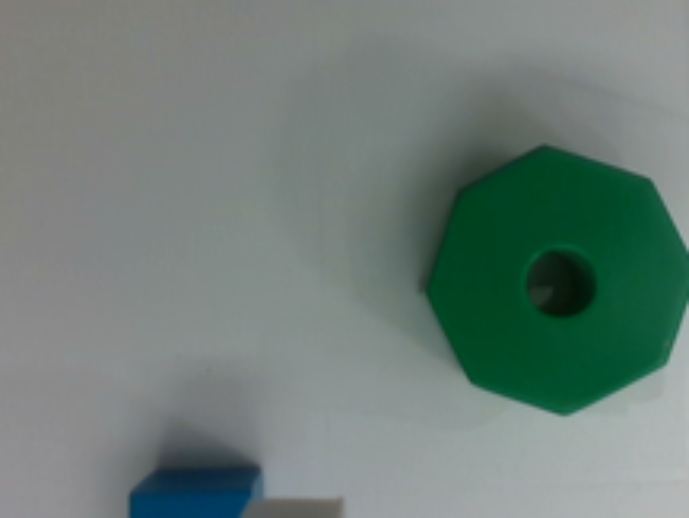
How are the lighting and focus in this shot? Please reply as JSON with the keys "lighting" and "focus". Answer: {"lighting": "dim, with soft shadows", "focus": "slightly soft"}
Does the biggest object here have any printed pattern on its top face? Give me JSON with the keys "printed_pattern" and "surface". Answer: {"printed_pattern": false, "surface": "plain and mostly smooth"}
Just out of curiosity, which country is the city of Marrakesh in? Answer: Morocco
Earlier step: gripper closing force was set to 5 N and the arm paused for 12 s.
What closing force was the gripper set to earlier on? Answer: The gripper's closing force was set to 5 N.
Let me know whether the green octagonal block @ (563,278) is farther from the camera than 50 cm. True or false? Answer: false
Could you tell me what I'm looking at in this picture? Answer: A green eight-sided block with a round hole in its middle sits on a pale surface, with part of a blue block and a greyish piece visible at the bottom edge.
